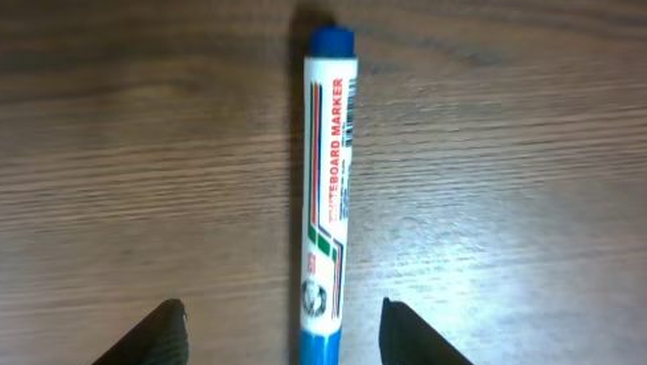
### camera to the point at (520,137) distance pls
around 158 mm

### Report the depth value at the blue marker at (326,191).
around 135 mm

### From where this photo was taken, how far away is the point at (541,45)?
around 149 mm

### Which lies at a shorter distance from the camera: the point at (594,349) or the point at (121,240)?
the point at (121,240)

### Need the farther of the point at (21,179) and the point at (533,312) from the camera.
the point at (533,312)

### In the actual world, the blue marker at (326,191) is how far from the point at (533,312)?
around 107 mm

### How distant is the point at (520,137) from the point at (508,179)?
around 16 mm

### Please compute the straight-line distance between the point at (541,45) and the point at (121,240).
around 158 mm

